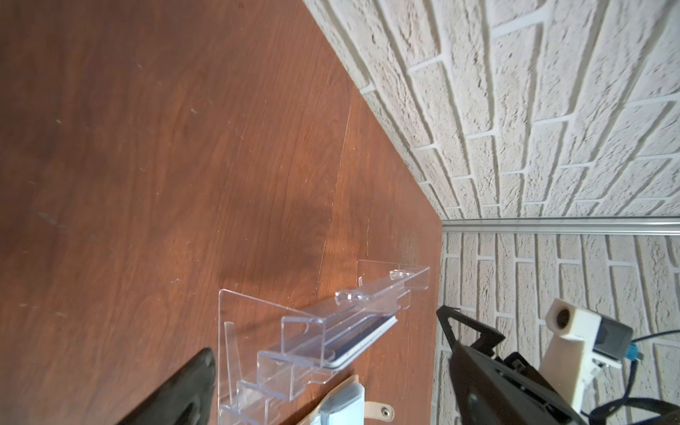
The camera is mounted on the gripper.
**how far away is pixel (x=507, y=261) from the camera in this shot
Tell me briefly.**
I'd say 27.6 in.

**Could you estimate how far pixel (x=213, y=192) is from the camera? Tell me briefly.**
Around 6.9 in.

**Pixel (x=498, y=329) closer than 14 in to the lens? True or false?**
false

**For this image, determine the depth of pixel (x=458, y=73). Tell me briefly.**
Close to 12.4 in.

